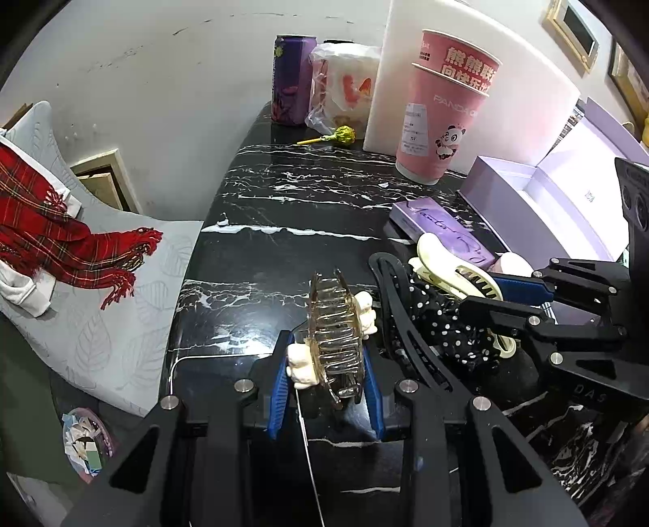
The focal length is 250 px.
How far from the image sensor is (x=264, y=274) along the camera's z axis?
0.550 ft

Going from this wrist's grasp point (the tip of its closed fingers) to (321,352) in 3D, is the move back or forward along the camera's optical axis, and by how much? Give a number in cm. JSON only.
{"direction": "back", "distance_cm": 3.5}

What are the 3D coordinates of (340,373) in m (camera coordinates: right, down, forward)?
(0.007, 0.041, 0.097)

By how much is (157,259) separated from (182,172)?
242 millimetres

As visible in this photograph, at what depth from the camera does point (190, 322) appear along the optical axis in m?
0.14

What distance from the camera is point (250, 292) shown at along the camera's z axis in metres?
0.16

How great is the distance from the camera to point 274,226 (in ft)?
0.64

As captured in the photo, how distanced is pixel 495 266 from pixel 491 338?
7.1cm

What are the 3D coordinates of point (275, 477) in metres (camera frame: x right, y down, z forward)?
(-0.024, 0.102, 0.093)

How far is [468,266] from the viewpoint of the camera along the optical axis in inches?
5.50

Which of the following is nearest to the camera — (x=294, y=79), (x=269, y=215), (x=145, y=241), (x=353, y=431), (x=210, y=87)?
(x=353, y=431)

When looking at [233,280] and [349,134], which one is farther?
[349,134]

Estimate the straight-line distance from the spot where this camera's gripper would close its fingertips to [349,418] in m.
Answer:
0.05

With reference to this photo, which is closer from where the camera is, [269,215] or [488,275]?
[488,275]

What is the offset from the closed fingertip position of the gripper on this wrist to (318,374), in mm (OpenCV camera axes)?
(-2, 5, -37)

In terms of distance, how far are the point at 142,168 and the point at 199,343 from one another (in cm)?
66.1

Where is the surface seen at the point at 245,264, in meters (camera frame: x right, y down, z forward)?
(-0.055, -0.007, 0.171)

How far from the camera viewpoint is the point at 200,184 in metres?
0.58

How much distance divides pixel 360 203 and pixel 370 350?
0.16m

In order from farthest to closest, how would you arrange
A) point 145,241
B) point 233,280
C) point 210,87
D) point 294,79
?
point 145,241
point 210,87
point 294,79
point 233,280

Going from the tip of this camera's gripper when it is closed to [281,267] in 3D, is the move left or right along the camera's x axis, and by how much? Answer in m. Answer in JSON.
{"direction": "left", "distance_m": 0.029}

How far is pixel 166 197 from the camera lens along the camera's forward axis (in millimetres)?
603

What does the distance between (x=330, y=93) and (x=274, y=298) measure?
26.7 cm

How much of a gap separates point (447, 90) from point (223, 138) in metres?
0.49

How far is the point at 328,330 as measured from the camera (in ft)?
0.32

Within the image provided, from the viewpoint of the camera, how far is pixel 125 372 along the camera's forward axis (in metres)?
0.34

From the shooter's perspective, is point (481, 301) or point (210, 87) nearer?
point (481, 301)
